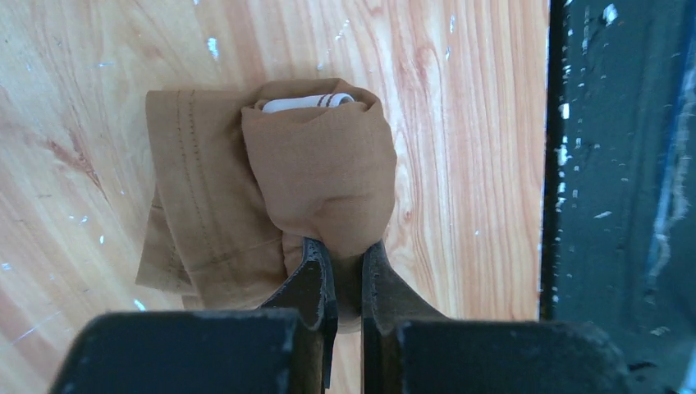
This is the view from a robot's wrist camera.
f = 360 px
What margin of depth does the black base rail at pixel (625, 164) have over pixel (125, 366)?
=> Around 15.8 cm.
Need to know the nearer one: the tan-brown underwear at pixel (320, 164) or pixel (241, 240).
=> The tan-brown underwear at pixel (320, 164).
Estimate depth: pixel (493, 105).
=> Around 16.1 cm.
What's the range from the camera to pixel (175, 117)?
=> Around 12.9 cm.
Estimate the distance that separates the black base rail at pixel (625, 164) and the tan-brown underwear at pixel (320, 164).
=> Around 17.3 cm.
Work out how far pixel (176, 220) is from the camera's viewpoint.
=> Around 13.9 cm.
Tell me the distance between the camera and pixel (351, 218).
=> Around 11.7 cm.
